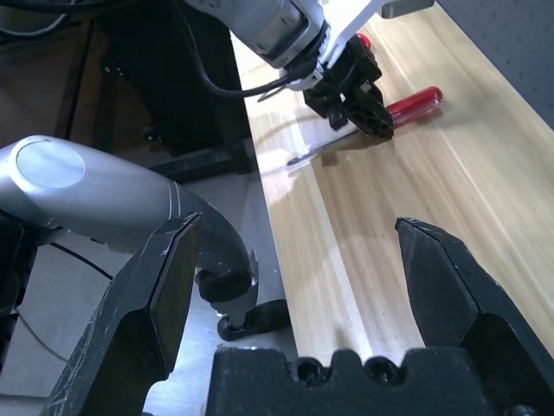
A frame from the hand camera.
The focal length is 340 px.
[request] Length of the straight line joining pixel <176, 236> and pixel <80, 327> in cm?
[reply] 108.3 centimeters.
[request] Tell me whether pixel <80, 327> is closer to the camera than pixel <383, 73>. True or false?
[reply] False.
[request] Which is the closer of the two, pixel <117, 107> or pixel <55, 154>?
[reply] Pixel <55, 154>.
